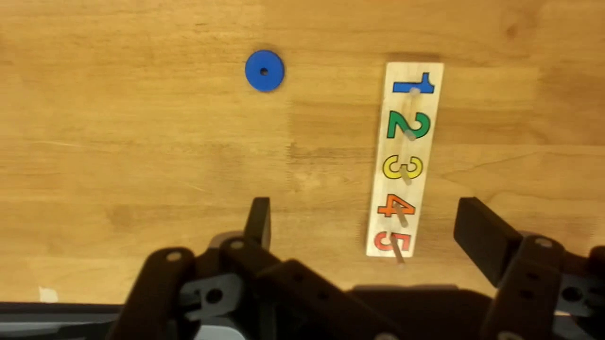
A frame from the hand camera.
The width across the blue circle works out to 4 centimetres.
